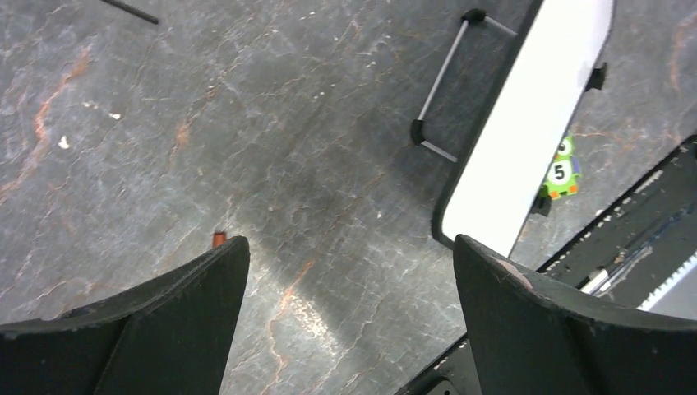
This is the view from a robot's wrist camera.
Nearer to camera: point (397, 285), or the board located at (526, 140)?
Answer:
That would be the board located at (526, 140).
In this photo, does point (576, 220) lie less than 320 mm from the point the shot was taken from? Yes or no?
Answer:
no
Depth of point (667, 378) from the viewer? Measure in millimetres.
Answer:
That's 50 mm.
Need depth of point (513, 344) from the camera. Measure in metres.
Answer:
Looks like 0.091 m.
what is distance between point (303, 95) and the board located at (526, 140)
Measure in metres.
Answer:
They're about 0.201 m apart.
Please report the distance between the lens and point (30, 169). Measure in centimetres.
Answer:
Maybe 29.9 cm.
